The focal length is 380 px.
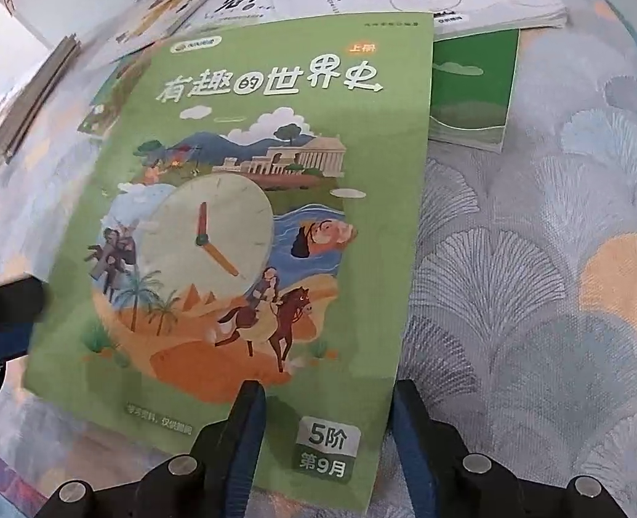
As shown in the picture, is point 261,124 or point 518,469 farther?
point 261,124

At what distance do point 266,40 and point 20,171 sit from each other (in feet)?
1.00

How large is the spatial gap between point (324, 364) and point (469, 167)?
95 mm

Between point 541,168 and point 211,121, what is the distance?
0.490 feet

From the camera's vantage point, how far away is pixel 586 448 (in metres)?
0.09

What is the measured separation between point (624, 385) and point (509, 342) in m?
0.05

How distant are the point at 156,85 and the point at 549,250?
0.723 ft

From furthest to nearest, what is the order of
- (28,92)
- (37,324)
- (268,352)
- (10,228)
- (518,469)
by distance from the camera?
1. (28,92)
2. (10,228)
3. (37,324)
4. (268,352)
5. (518,469)

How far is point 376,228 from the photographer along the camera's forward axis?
0.440 feet

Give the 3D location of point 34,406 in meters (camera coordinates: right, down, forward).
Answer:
(-0.173, 0.084, 0.170)

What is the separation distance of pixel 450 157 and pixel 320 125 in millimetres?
55

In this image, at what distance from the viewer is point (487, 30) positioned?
0.539 feet

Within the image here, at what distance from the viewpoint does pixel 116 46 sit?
330mm

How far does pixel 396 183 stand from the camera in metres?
0.14

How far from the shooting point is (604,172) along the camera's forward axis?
122mm

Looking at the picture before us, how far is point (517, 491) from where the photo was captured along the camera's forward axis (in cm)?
5.9

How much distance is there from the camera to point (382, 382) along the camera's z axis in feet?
0.38

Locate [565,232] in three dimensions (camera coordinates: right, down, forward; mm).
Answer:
(91, -12, 119)

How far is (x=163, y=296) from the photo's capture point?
14.4cm

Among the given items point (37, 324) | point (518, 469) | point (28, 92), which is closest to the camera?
point (518, 469)

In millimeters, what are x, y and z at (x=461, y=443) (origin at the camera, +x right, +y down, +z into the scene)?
(36, 45, 82)

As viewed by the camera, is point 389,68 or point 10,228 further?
point 10,228

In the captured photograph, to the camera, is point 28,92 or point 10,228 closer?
point 10,228
